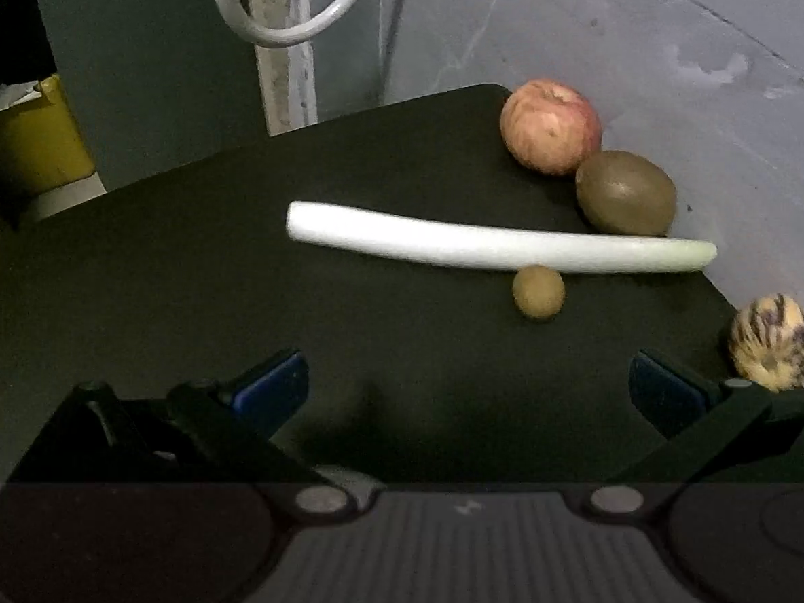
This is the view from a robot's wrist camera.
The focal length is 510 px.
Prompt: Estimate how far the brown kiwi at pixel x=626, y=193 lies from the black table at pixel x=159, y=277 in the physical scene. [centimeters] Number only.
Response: 27.0

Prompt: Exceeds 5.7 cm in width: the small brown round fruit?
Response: no

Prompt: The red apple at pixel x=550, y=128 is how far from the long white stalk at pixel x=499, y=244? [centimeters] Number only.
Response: 8.9

